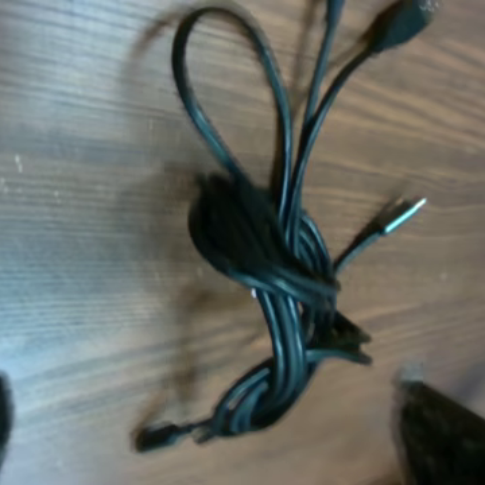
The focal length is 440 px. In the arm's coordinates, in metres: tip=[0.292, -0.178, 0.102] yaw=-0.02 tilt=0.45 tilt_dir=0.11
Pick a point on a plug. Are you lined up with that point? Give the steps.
Plug: at (403, 19)
Spot straight below the gripper: (94, 229)
Error right in the picture ≈ 0.148 m
Error up in the picture ≈ 0.086 m
Picture right, in the arm's axes = (cos(yaw), sin(yaw)) = (cos(-0.02), sin(-0.02)) = (1.000, -0.020)
Picture up, in the arm's axes = (-sin(yaw), cos(yaw)) = (0.020, 1.000)
Move = error right × picture right + error up × picture up = 0.148 × (1.000, -0.020) + 0.086 × (0.020, 1.000) = (0.150, 0.083) m
Goal = tip + move = (0.292, -0.178) + (0.150, 0.083) = (0.442, -0.095) m
Distance to move = √(0.150² + 0.083²) = 0.171 m
Lined up (within 0.02 m)? 0.171 ≥ 0.02, so no
